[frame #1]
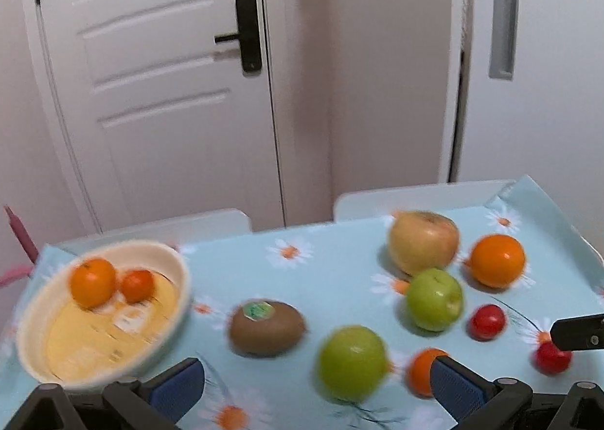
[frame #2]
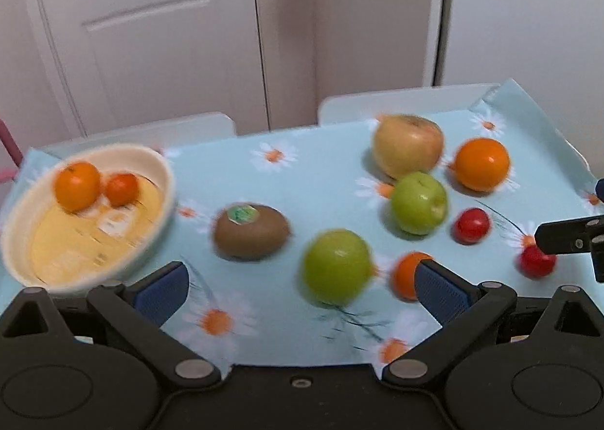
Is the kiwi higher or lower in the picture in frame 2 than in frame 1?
higher

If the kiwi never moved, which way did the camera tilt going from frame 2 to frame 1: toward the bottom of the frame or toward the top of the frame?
toward the top of the frame

